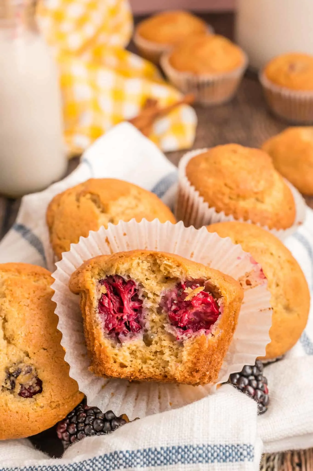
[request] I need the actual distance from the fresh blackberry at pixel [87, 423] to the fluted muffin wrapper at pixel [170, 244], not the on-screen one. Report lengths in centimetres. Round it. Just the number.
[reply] 9
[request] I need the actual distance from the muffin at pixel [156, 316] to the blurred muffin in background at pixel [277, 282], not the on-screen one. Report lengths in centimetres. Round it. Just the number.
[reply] 7
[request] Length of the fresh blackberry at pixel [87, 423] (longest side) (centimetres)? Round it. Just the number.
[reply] 3
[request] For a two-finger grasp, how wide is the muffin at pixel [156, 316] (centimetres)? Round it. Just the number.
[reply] 7
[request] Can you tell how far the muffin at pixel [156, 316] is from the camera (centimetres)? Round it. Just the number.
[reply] 29
